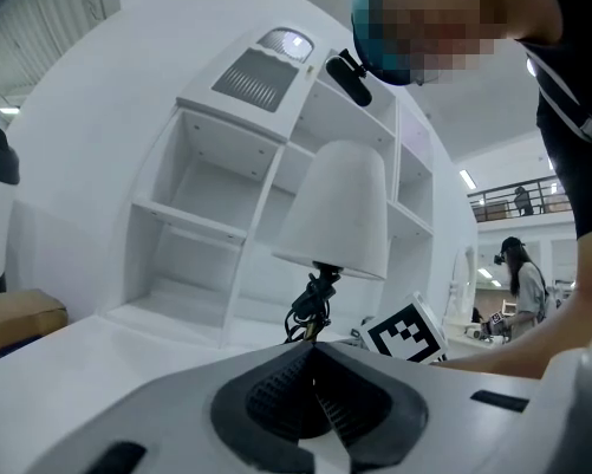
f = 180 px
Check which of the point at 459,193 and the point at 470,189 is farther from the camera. My answer is the point at 470,189.
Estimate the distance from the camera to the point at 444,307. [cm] Depth: 104.3cm.
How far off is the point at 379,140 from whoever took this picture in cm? It's 66.1cm away.
